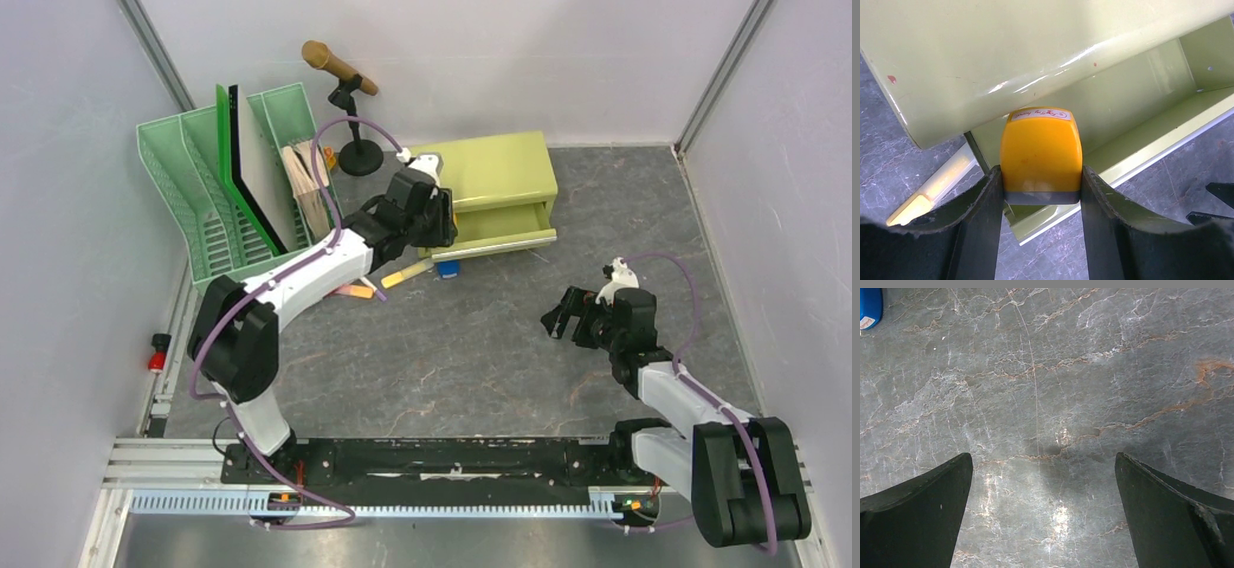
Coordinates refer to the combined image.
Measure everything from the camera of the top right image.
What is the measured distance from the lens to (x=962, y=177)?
0.269 meters

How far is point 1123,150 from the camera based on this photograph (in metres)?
0.193

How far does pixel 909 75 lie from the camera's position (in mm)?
96

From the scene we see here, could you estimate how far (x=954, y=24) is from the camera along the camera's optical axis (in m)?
0.100

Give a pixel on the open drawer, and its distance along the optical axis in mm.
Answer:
[1122, 116], 247 mm

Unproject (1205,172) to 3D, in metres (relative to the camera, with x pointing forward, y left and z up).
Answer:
(0.373, -0.235, -0.048)

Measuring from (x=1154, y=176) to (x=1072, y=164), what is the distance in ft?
0.853

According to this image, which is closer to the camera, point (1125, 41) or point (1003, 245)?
point (1125, 41)

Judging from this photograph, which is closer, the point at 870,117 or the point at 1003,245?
the point at 870,117

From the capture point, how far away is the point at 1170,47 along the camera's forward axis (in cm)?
25.8

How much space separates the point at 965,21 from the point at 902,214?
0.214 m

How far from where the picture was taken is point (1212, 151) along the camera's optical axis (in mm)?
377

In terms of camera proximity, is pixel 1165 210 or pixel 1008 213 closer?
pixel 1008 213

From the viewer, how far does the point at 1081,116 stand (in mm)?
234

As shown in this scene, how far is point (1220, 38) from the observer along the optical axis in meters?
0.224

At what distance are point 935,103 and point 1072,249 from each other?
0.885 feet

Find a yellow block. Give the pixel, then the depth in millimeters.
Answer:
(1041, 155), 127 millimeters

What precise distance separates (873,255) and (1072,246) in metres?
0.302

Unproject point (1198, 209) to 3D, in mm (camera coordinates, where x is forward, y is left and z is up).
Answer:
(369, -222, -102)
